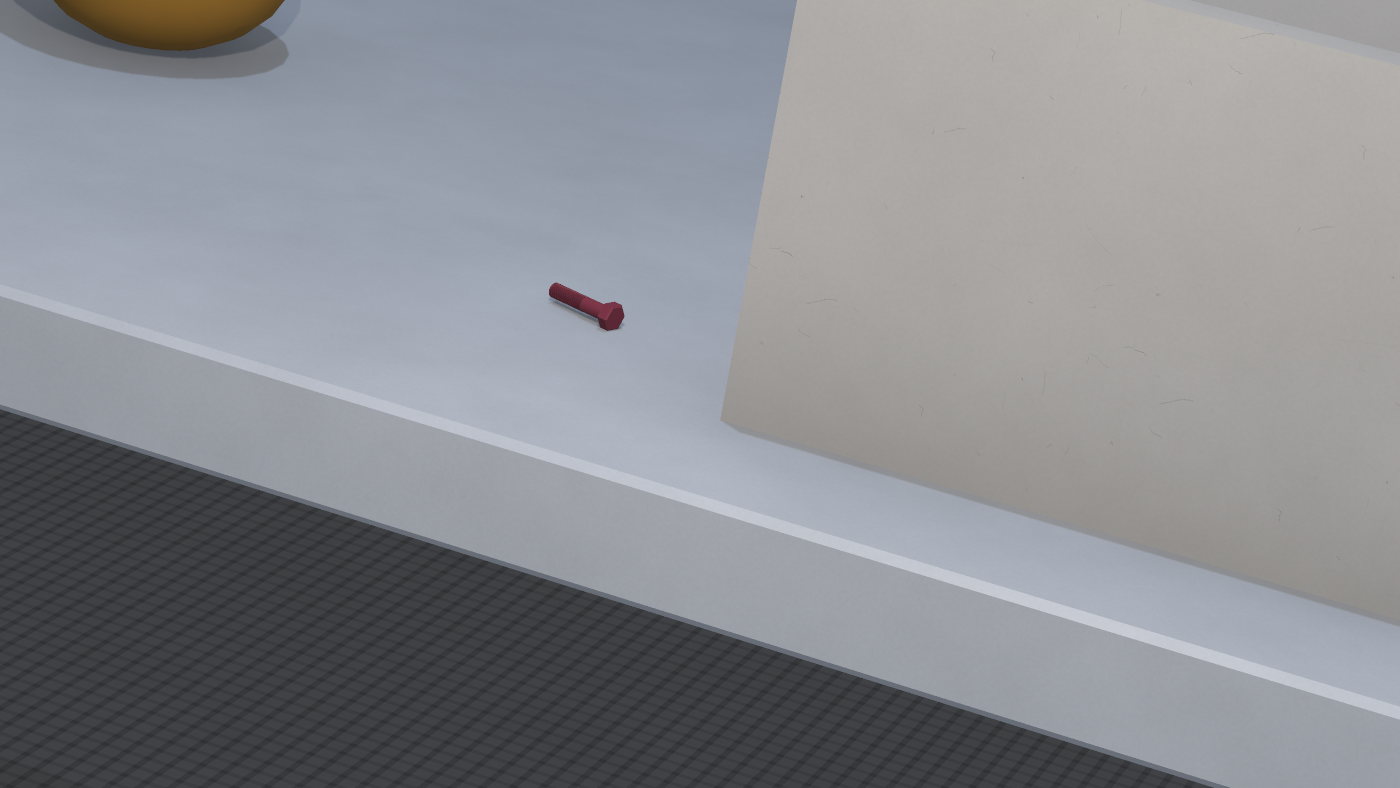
| the bolt at x=590, y=306 observed depth | 100.0cm |
| the spot at x=275, y=126 observed depth | 111.0cm |
| the spot at x=1345, y=253 observed depth | 88.8cm |
